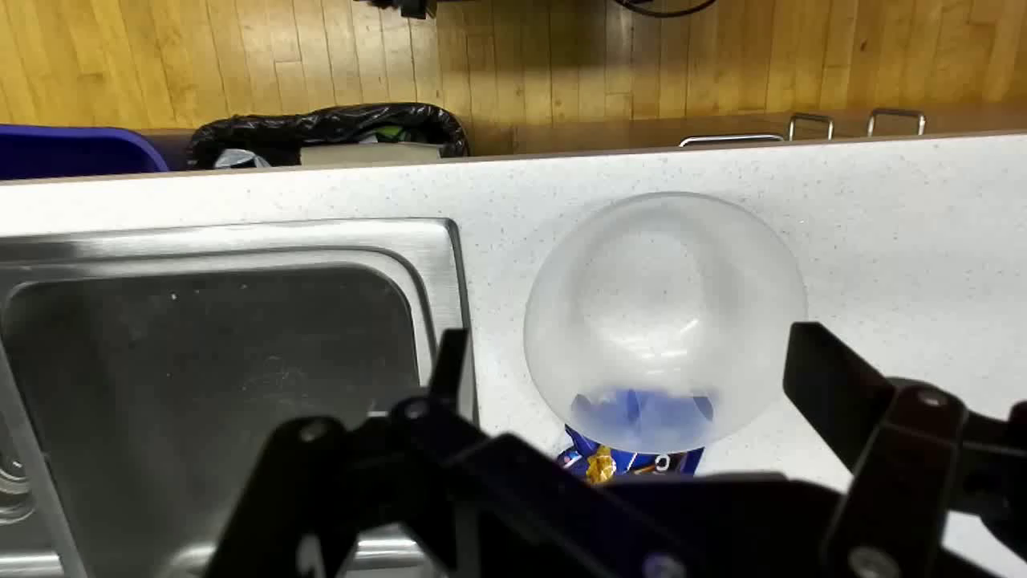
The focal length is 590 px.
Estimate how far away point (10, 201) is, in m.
0.426
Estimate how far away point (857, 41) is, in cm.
124.4
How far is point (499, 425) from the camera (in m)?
0.543
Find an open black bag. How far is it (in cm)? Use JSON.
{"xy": [272, 126], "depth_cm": 79.5}
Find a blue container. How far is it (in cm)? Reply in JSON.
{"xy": [73, 152], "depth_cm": 77.9}
